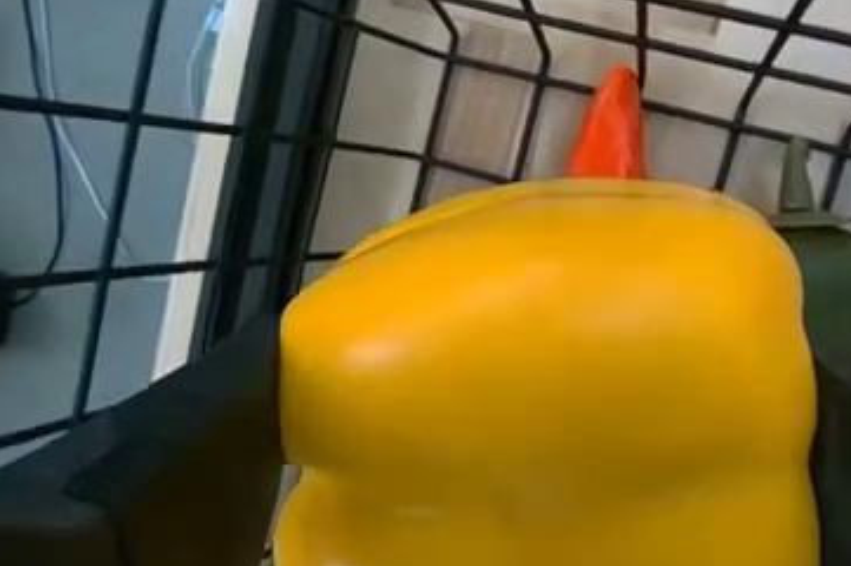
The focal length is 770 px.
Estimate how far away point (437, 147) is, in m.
0.211
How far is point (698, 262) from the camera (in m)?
0.086
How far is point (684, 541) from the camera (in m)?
0.085
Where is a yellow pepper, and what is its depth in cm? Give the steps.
Pixel: (548, 399)
Endpoints: (281, 406), (812, 406)
Apparent size = 812 - 281 = 531 px
Actual size ≈ 6.2 cm
Distance from the camera = focal length · actual size / apparent size = 770 · 6.2 / 531 = 9.0 cm
